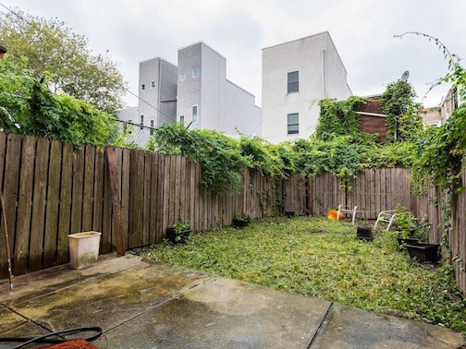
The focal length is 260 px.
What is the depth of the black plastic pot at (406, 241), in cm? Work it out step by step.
Edge pixels: (397, 241), (419, 240)
Physical size ≈ 35.3 cm
Size in the image = √((419 − 397)² + (241 − 240)²) = 22 px
Distance = focal length × physical size / size in the image = 260 × 35.3 / 22 = 417.2 cm
